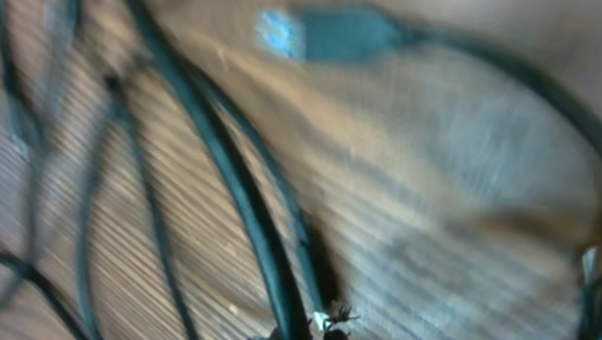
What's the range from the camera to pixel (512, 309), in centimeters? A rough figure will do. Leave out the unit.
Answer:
12
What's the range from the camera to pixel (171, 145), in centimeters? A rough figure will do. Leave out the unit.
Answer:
17
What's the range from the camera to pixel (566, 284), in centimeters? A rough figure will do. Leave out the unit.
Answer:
11
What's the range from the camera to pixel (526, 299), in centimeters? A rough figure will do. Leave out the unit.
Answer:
11
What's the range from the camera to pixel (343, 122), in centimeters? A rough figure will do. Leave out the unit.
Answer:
13
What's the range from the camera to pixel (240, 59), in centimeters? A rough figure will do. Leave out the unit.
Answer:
15
